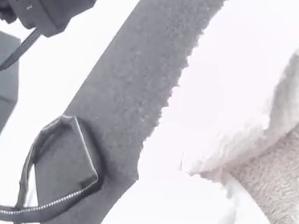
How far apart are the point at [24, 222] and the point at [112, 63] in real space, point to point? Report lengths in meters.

I'd say 0.192 meters.

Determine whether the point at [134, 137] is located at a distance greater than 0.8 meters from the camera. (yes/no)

no

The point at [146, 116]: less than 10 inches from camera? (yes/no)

no

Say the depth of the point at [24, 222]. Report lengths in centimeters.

Looks like 30.8 centimeters.

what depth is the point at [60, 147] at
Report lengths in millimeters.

482 millimeters from the camera.

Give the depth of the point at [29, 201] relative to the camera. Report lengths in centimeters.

52.3 centimeters.

